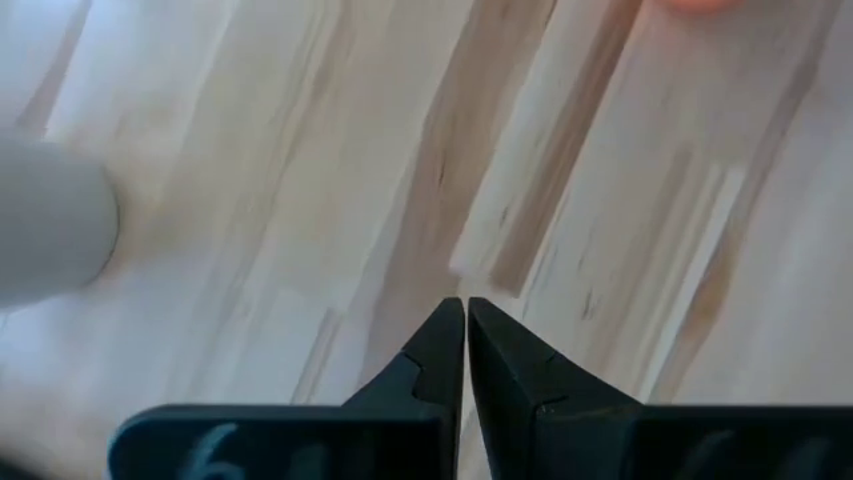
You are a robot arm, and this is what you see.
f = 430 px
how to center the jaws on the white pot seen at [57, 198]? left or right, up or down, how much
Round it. 20 centimeters left, 0 centimeters up
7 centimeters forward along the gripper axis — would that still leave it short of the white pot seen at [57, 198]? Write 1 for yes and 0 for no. 1
